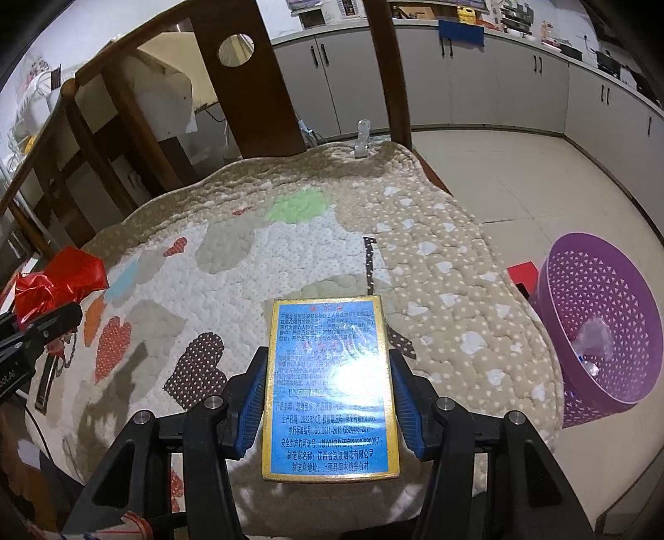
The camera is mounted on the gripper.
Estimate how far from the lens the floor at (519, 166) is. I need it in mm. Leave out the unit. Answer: 945
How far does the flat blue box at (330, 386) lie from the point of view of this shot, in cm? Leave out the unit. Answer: 9.6
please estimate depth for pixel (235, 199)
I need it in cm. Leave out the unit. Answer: 35.4
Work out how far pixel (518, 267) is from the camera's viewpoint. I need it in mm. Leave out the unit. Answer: 452
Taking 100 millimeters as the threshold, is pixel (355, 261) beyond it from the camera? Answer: yes
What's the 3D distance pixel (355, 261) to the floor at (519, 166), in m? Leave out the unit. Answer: 1.368
